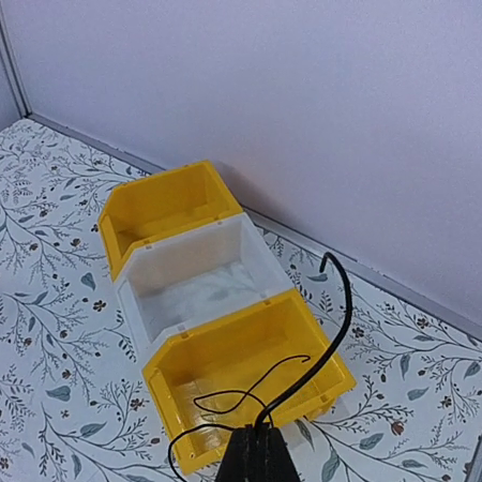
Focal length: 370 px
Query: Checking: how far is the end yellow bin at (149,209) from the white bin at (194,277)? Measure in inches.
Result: 5.0
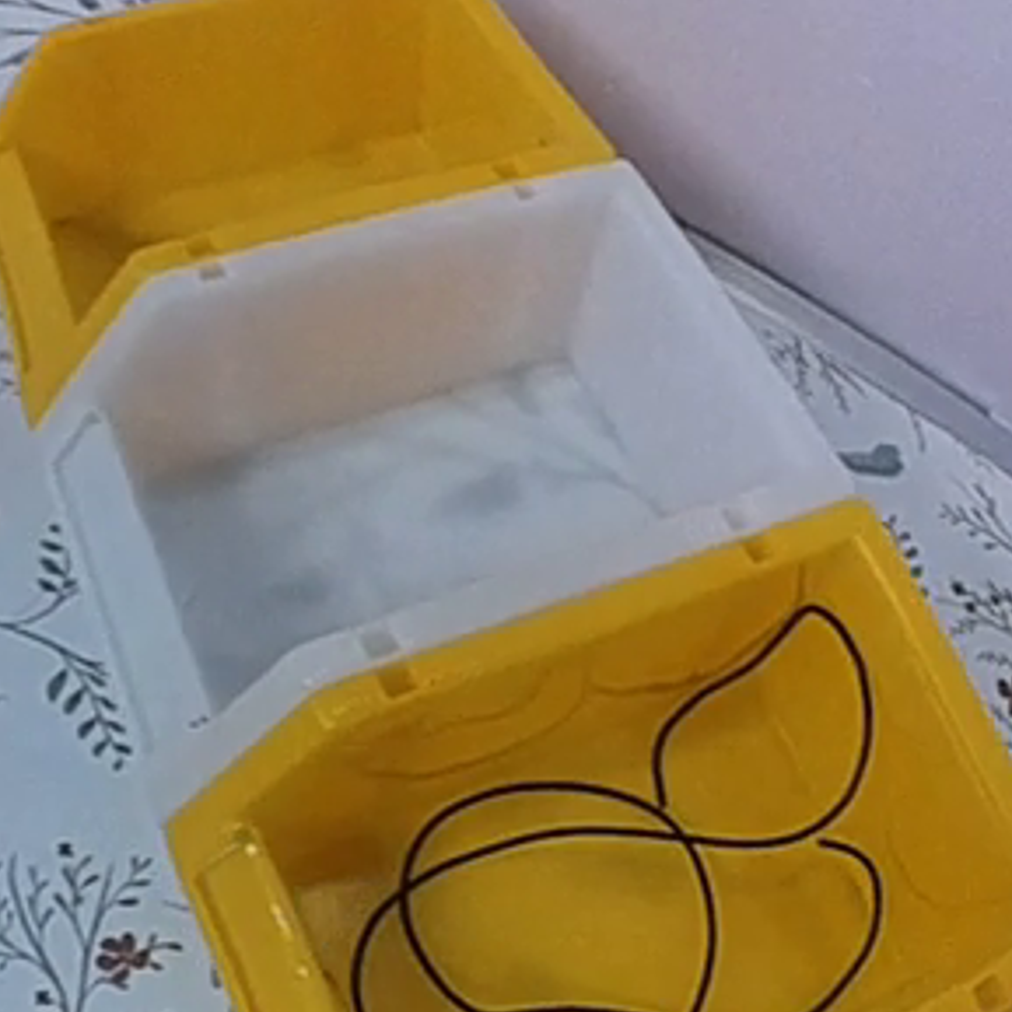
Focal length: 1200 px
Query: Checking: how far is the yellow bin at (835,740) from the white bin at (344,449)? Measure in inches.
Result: 6.5
